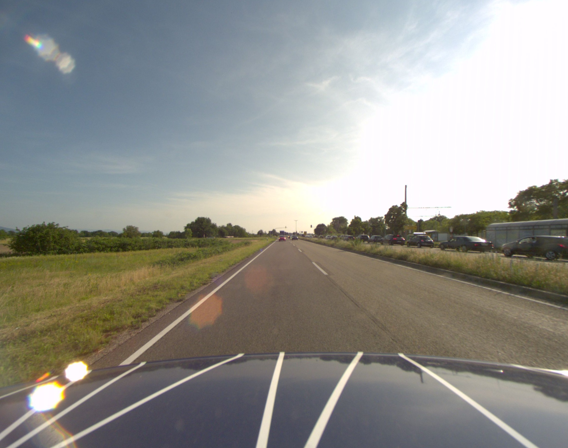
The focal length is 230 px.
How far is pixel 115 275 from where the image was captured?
13918 mm

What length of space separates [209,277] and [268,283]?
291 cm

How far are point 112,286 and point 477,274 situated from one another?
13091mm

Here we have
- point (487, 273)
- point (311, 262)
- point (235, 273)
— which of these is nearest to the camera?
point (487, 273)

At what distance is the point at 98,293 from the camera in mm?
8504

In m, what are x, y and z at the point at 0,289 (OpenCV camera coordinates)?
(-13.31, 3.11, 10.62)

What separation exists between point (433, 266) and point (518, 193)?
1629 inches

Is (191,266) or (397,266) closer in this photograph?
(397,266)

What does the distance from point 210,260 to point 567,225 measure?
27.9 m

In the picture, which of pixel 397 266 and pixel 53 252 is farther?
pixel 53 252

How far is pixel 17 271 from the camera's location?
588 inches

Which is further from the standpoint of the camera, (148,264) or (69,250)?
(69,250)

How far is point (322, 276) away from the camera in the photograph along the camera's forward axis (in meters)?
9.08

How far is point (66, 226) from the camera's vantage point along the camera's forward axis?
30999 millimetres

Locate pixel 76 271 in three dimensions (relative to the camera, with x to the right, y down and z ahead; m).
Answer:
(-13.86, 3.19, 15.16)

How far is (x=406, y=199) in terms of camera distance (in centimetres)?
4721

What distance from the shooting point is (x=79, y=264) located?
16.4m

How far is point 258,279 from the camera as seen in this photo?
8.68 m

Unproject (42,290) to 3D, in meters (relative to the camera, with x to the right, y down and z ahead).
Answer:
(-10.86, 2.98, 10.17)

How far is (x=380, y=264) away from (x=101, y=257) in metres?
26.8

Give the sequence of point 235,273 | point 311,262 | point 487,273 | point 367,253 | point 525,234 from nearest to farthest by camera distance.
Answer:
point 487,273, point 235,273, point 311,262, point 367,253, point 525,234

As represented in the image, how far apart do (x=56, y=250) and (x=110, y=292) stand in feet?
93.9

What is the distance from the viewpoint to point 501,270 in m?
6.64
